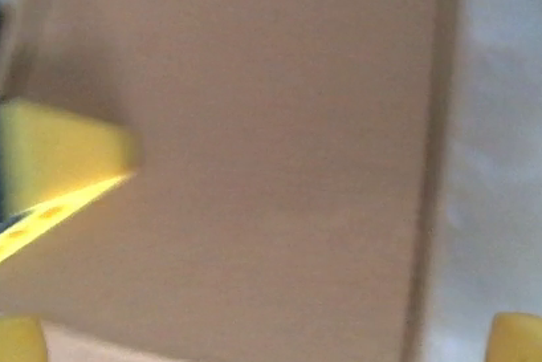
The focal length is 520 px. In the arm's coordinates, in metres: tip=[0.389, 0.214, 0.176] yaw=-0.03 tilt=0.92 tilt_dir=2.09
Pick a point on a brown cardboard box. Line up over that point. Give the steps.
Brown cardboard box: pixel (235, 297)
Where the gripper would land: (409, 325)
Error right in the picture ~ -0.046 m
Error up in the picture ~ 0.009 m
Picture right, in the arm's axes = (cos(yaw), sin(yaw)) = (cos(-0.03), sin(-0.03)) = (1.000, -0.030)
Picture up, in the arm's axes = (-sin(yaw), cos(yaw)) = (0.030, 1.000)
Move = error right * picture right + error up * picture up = -0.046 * (1.000, -0.030) + 0.009 * (0.030, 1.000) = (-0.046, 0.010) m
New position = tip + move = (0.389, 0.214) + (-0.046, 0.010) = (0.343, 0.224) m
Length of the move = sqrt((-0.046)**2 + 0.010**2) = 0.047 m
Lined up to begin with (within 0.02 m)? 0.047 >= 0.02, so no
